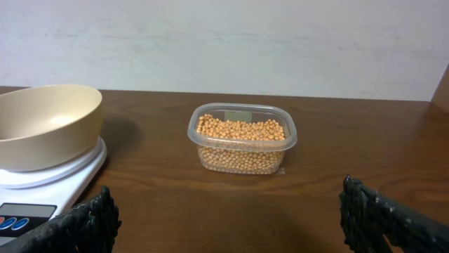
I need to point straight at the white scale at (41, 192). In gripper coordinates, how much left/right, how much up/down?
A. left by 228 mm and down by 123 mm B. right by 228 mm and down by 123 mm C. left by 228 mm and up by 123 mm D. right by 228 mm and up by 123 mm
A.
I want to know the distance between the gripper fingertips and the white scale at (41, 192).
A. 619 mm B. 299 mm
B.
